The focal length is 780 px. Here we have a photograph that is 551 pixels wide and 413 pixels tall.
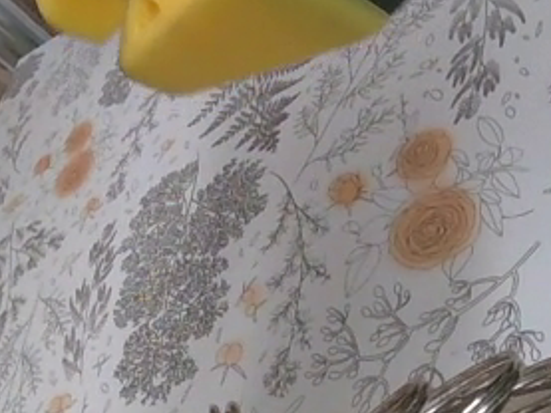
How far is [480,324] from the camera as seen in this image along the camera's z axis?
28.4cm

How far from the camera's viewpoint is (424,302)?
0.304 meters

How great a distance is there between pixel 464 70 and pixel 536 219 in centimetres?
9.8

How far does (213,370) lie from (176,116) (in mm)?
207

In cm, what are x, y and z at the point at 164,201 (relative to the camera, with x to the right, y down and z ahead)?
(-6.6, -0.3, 45.6)

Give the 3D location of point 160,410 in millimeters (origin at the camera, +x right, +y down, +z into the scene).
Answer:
(-54, 96, 357)

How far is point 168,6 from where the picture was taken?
0.372ft

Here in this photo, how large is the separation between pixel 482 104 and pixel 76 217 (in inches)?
11.04

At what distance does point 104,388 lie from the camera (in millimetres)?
390

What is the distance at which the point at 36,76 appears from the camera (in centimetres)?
70.5

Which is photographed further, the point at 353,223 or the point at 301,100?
the point at 301,100

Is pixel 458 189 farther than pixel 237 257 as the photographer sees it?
No

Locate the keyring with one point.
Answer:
[514, 394]

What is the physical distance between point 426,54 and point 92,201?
0.240 metres

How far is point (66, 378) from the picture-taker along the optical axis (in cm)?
41.5

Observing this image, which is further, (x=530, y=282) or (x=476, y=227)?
(x=476, y=227)

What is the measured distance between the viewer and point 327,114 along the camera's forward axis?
409 mm

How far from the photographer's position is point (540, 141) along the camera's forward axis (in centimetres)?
31.7
